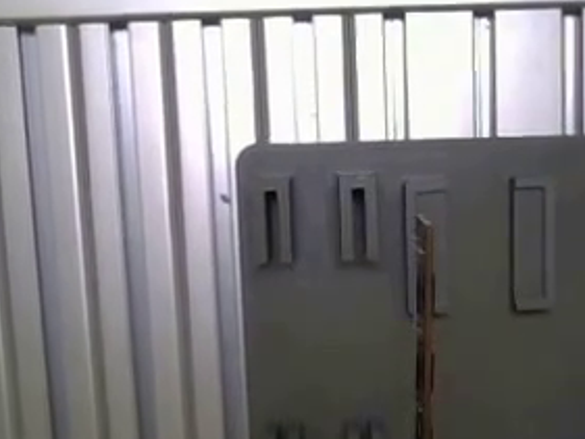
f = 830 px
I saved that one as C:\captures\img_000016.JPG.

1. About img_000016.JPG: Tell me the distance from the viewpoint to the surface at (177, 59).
about 14.5 inches
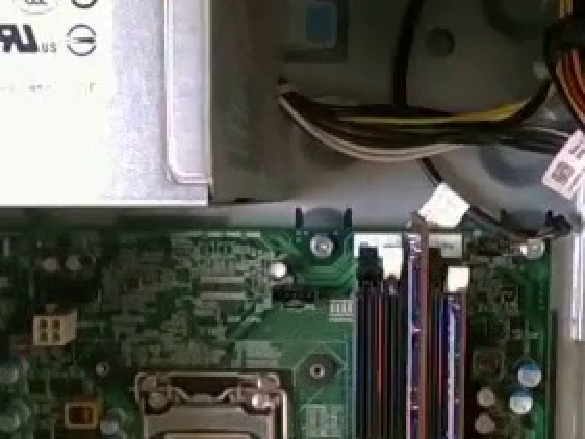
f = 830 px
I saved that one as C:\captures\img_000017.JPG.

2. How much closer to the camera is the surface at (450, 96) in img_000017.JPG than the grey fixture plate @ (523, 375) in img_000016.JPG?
3.0 inches
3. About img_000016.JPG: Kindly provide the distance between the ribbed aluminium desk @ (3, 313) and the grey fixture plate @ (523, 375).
about 9.3 inches
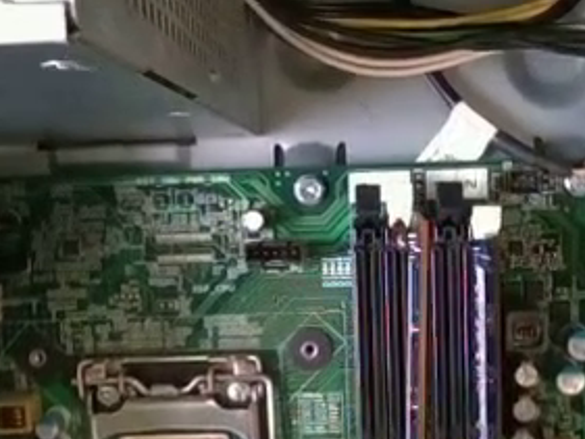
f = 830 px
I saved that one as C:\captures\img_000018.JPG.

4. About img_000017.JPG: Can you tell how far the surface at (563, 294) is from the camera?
about 11.3 inches
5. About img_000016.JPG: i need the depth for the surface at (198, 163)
about 14.6 inches
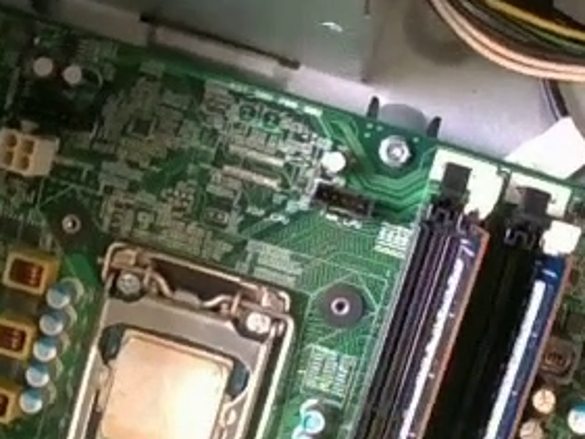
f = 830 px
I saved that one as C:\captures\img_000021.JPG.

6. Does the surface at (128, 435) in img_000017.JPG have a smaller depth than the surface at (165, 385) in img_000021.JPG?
no
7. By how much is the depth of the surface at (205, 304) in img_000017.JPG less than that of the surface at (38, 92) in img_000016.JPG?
3.5 inches
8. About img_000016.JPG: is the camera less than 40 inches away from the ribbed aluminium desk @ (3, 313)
yes
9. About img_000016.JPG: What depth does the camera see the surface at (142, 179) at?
about 14.6 inches
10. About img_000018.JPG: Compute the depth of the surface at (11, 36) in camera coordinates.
about 3.2 inches
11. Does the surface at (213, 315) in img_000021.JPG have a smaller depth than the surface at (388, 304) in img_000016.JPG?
yes
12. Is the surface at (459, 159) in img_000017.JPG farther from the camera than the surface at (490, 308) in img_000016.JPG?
no
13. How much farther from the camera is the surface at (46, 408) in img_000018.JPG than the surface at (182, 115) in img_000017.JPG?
3.4 inches
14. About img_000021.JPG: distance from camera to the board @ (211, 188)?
about 8.7 inches
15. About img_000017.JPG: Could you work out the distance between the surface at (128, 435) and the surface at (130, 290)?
about 2.0 inches
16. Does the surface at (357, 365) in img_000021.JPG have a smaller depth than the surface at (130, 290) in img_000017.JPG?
yes
